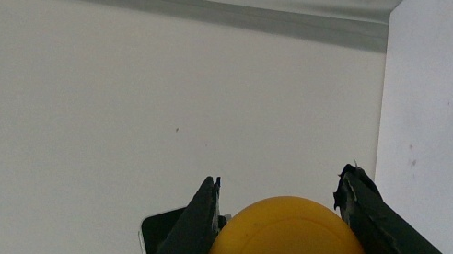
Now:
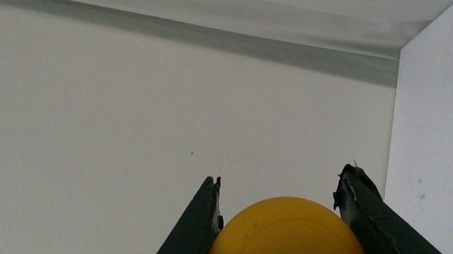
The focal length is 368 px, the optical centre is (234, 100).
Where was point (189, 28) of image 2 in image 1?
out of view
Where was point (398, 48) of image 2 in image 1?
[388, 11]
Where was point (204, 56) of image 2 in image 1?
[186, 27]
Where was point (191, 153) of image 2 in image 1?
[177, 128]
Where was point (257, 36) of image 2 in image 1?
[240, 4]
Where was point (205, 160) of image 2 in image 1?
[191, 135]
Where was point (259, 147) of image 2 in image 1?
[246, 120]
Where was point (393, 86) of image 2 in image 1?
[382, 52]
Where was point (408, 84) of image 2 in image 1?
[398, 48]
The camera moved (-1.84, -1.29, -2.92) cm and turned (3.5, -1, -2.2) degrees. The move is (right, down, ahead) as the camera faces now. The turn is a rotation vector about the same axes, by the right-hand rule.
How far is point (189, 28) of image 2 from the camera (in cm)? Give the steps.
Match in image 1: out of view, so can't triangulate
Depth by eye: about 85.4 cm
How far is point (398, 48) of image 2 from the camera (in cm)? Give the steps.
Match in image 1: (388, 11)
Lens distortion: small
With the camera's turn undone = (388, 11) rotated by (-3.5, 1, 2.2) degrees = (397, 40)
Shift in y = 40 - 48 = -8 px, too small to triangulate
Depth by eye: about 81.1 cm
